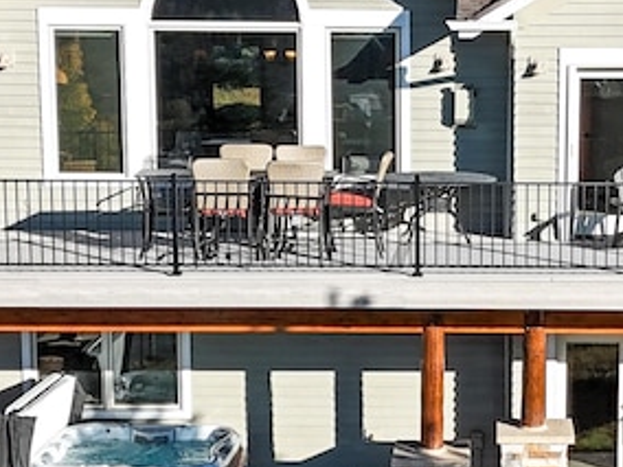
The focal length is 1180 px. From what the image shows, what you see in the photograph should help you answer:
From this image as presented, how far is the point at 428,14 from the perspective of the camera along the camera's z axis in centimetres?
1385

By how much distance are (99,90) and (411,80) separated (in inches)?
146

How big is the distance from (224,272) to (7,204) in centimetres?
360

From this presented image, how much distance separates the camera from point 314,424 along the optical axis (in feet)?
48.2

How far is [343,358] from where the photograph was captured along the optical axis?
573 inches

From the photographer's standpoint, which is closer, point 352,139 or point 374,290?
point 374,290

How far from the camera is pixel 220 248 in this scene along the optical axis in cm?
1294

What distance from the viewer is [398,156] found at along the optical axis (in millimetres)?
14189

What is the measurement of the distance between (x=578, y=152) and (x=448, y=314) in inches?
111

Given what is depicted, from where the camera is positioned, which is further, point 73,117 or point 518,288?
point 73,117

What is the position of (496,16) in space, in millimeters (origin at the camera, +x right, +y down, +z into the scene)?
(2070, -2438, 12982)

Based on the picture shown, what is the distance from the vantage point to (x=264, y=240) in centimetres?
1258

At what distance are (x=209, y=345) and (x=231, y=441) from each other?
121 centimetres

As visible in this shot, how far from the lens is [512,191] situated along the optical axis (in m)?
13.6

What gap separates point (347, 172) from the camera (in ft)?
47.1

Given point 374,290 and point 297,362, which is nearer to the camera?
point 374,290

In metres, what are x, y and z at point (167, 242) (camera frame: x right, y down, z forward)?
(-1.57, 0.09, 13.36)

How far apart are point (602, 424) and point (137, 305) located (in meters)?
5.67

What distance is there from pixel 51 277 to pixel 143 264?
3.00 ft

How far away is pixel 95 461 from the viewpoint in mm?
13665

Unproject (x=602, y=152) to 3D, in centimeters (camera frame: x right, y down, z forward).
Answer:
(343, -95, 1363)
